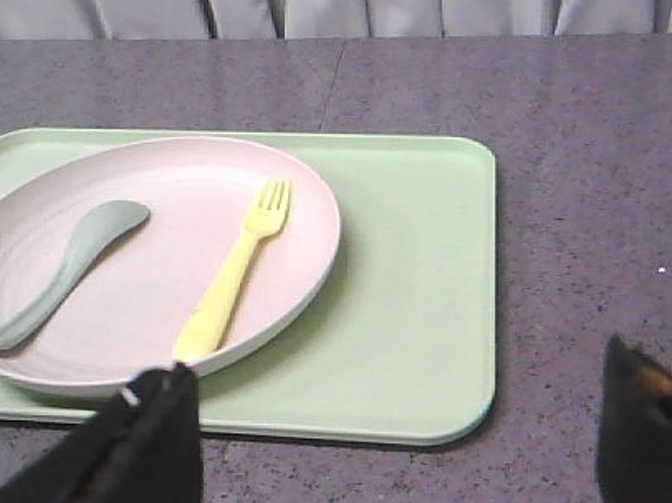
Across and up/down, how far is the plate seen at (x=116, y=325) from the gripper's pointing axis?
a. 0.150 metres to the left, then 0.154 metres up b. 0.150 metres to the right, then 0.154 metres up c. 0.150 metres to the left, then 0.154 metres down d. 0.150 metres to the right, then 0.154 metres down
c. 0.150 metres to the left, then 0.154 metres down
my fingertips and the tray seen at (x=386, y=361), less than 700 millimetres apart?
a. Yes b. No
a. Yes
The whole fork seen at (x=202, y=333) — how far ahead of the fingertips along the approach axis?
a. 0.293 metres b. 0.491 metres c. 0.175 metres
a. 0.293 metres
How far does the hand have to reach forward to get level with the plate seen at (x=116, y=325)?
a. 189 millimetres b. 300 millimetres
b. 300 millimetres
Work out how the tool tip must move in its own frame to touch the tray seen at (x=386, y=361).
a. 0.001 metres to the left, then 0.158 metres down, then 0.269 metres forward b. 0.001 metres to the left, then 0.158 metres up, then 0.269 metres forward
a. 0.001 metres to the left, then 0.158 metres down, then 0.269 metres forward
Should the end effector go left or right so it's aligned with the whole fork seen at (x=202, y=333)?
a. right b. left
b. left
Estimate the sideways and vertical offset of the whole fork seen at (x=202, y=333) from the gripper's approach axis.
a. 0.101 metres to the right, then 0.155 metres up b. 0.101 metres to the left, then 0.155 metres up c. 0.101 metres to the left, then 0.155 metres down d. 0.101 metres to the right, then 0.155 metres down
c. 0.101 metres to the left, then 0.155 metres down
